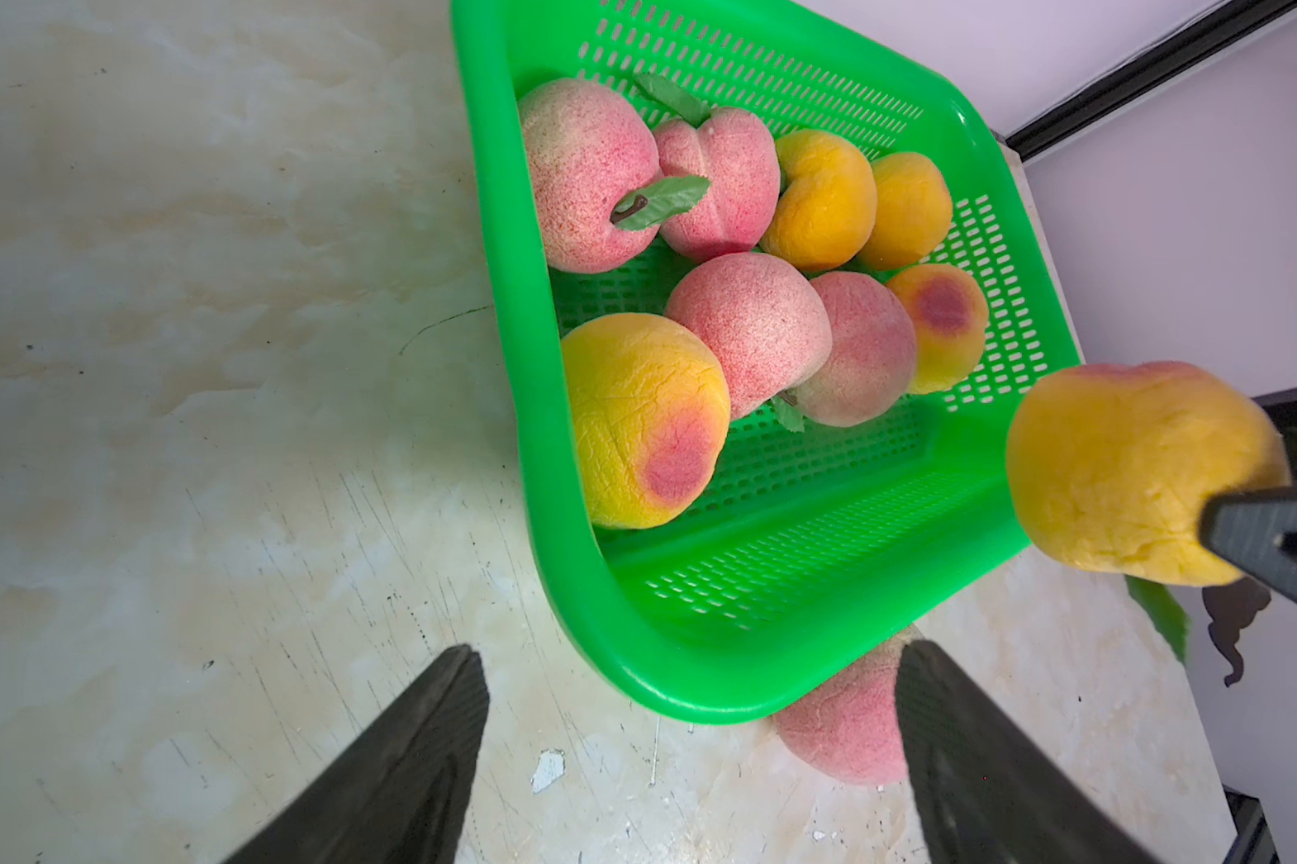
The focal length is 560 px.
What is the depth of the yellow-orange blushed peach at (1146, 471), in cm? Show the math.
Real size: about 6.8 cm
Opposite edges: (1129, 576), (1166, 361)
Size in the image = sqrt((1166 - 1129)^2 + (576 - 361)^2) = 218 px
Depth = focal length * real size / size in the image = 560 * 6.8 / 218 = 17.5 cm
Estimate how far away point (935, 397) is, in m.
0.395
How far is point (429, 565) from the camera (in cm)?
20.1
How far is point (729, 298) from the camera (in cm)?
23.3
